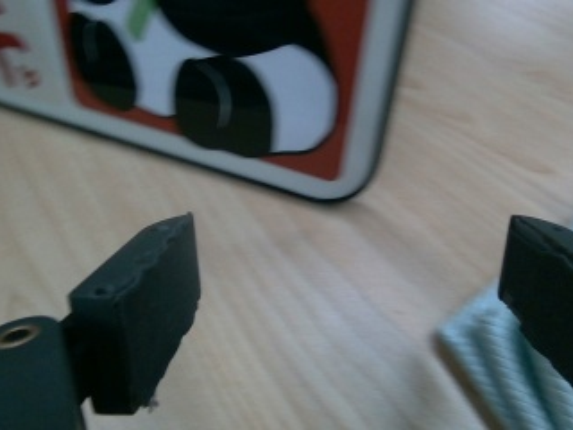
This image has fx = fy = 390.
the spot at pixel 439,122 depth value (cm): 20.1
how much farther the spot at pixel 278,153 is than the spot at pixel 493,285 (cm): 2.6
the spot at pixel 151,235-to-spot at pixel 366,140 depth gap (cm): 6.7
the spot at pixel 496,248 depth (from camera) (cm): 15.8
